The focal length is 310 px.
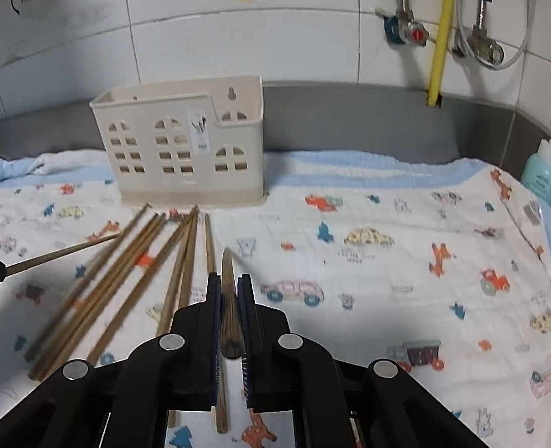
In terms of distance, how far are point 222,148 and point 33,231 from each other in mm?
285

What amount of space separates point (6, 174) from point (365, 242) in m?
0.64

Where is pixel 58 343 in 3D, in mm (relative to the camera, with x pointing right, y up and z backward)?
(-188, -112, -211)

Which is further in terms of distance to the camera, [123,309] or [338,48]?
[338,48]

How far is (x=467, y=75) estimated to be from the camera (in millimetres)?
388

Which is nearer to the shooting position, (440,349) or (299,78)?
(440,349)

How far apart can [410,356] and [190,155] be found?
294 millimetres

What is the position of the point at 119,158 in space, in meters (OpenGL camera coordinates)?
(-0.185, 0.078, -0.330)

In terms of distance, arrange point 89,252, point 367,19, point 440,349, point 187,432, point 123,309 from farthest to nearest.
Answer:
point 367,19 > point 89,252 > point 123,309 > point 440,349 > point 187,432

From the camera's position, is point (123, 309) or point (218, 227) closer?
point (123, 309)

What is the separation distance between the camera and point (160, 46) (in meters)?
0.37

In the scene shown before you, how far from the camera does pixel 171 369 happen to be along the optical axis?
2.64 inches

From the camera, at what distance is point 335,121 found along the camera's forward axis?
0.43 m

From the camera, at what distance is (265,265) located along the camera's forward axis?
0.979 feet

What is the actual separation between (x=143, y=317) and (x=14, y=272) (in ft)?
0.57

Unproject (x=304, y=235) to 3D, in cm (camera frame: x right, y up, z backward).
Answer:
(3.1, -1.2, -33.1)

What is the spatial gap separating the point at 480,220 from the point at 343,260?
213 millimetres

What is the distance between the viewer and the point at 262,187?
1.209 ft

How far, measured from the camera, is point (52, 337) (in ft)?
0.71

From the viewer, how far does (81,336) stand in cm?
22.1

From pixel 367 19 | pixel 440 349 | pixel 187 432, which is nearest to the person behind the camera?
pixel 187 432

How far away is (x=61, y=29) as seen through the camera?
0.33m

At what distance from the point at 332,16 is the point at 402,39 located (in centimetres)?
10.2
